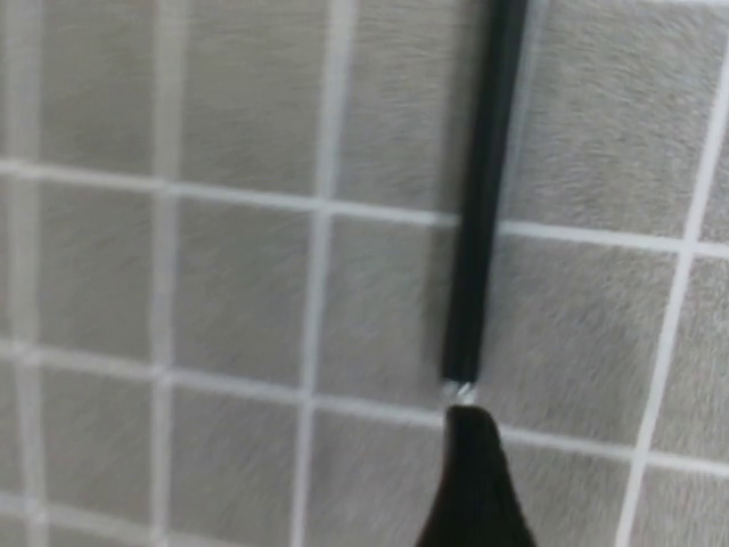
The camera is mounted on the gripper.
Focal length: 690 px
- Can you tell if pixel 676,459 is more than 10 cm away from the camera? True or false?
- true
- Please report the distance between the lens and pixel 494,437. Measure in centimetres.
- approximately 9.9 cm
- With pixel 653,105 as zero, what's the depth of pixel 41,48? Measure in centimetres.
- approximately 3.4 cm
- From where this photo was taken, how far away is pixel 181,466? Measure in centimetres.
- approximately 19.3 cm
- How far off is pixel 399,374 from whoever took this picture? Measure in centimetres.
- approximately 16.7 cm
